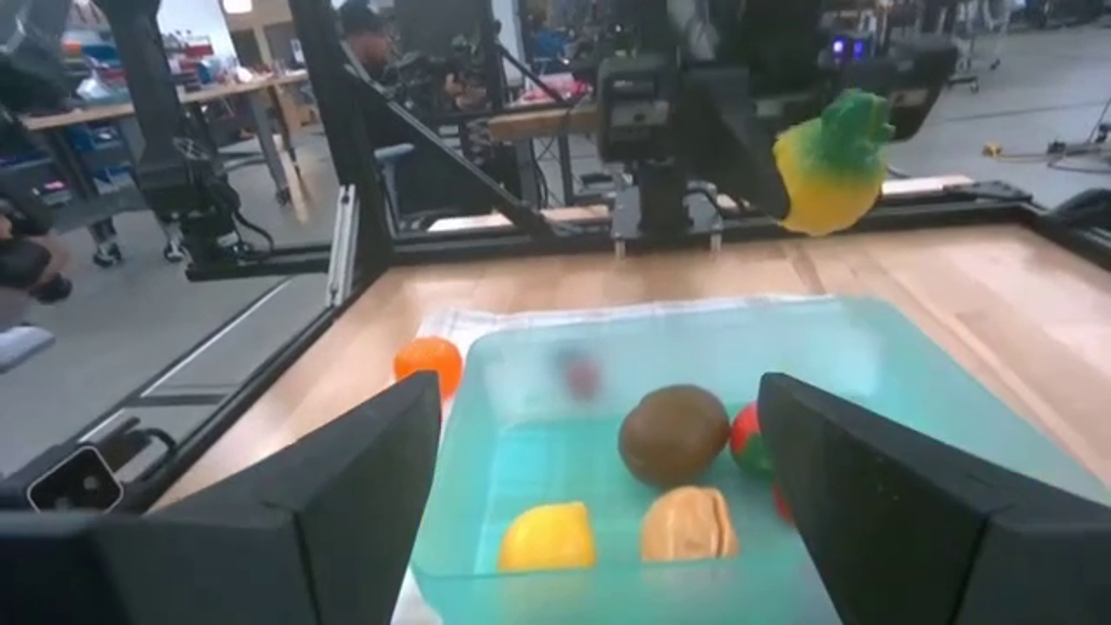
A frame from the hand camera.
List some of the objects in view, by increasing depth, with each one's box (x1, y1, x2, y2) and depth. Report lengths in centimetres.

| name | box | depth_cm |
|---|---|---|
| yellow lemon | [498, 502, 597, 571] | 24.5 |
| brown kiwi | [618, 385, 731, 488] | 29.9 |
| teal plastic bin | [411, 299, 1111, 625] | 38.4 |

